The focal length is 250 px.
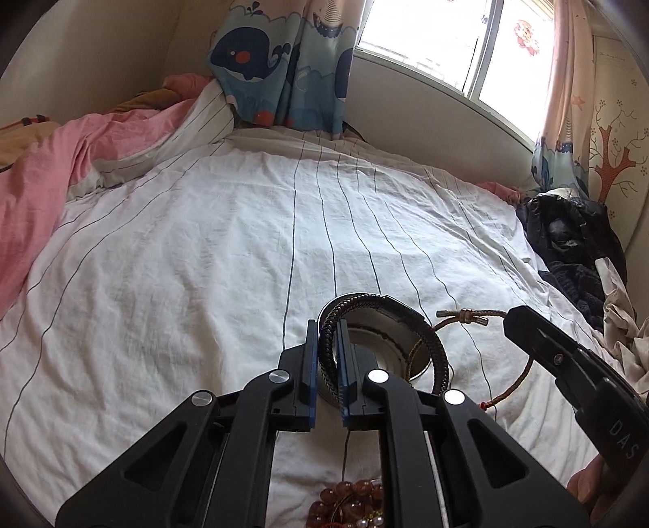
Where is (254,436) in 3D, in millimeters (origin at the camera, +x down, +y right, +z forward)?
(43, -17, 50)

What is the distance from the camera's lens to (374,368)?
0.08 meters

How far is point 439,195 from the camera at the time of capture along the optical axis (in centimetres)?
71.6

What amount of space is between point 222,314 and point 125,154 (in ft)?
1.30

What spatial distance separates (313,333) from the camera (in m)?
0.11

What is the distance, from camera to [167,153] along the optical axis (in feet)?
1.43

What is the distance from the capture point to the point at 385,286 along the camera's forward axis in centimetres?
30.4

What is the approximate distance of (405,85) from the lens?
792 mm

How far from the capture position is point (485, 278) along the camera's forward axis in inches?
15.70

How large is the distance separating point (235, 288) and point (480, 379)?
264 mm

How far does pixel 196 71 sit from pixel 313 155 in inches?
23.08

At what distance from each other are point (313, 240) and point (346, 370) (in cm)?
27.5

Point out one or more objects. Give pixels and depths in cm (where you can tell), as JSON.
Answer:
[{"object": "round metal tin", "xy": [417, 361]}, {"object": "striped bedsheet", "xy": [243, 252], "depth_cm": 27.2}, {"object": "pink duvet", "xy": [36, 190]}]

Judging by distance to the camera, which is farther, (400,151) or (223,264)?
(400,151)

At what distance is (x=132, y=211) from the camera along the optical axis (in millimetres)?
283

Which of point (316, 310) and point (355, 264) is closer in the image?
point (316, 310)

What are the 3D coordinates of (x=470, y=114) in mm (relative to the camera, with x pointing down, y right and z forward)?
(-685, 678, 844)

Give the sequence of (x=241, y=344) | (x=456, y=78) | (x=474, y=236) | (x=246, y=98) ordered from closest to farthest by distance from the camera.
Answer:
(x=241, y=344) < (x=474, y=236) < (x=246, y=98) < (x=456, y=78)
